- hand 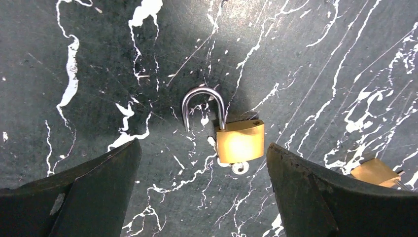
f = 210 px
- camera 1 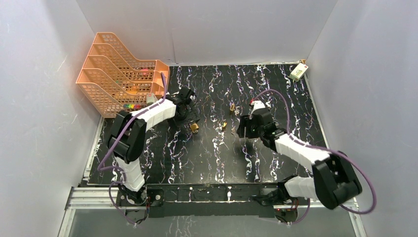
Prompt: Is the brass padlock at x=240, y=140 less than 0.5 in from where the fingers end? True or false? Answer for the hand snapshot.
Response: false

